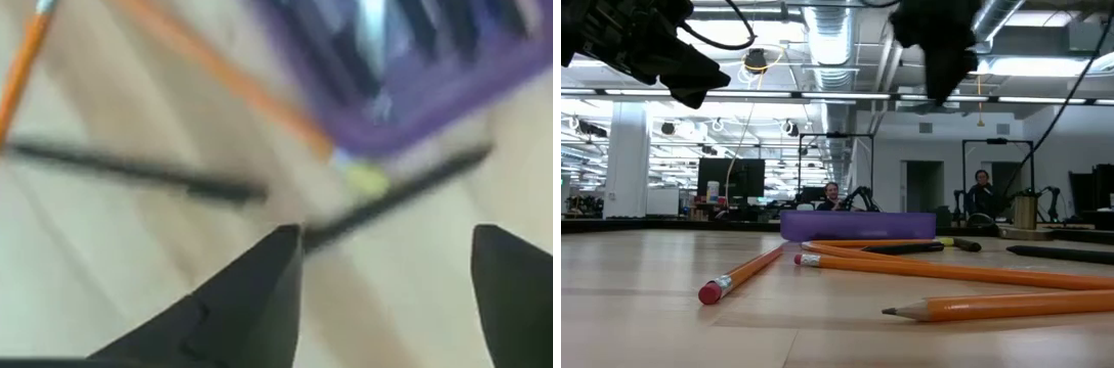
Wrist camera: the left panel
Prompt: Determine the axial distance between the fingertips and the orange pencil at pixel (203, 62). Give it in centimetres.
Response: About 19.5 centimetres along the axis.

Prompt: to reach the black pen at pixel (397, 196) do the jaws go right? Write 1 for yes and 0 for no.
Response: 1

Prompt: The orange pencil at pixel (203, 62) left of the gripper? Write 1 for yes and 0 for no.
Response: 1

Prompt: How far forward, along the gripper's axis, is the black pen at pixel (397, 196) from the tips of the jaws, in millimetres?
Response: About 172 millimetres.

